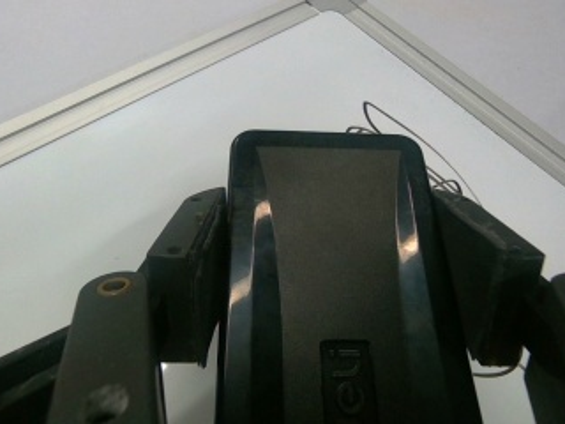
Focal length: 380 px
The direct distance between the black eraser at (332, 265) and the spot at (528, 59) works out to 0.204 meters.
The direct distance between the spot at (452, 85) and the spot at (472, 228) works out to 0.130 meters.
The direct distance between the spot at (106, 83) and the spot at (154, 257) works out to 0.128 meters.
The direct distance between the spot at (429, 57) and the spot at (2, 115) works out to 0.197 meters.
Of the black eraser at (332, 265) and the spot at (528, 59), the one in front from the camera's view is the black eraser at (332, 265).
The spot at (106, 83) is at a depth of 0.164 meters.
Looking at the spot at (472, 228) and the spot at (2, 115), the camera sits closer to the spot at (472, 228).
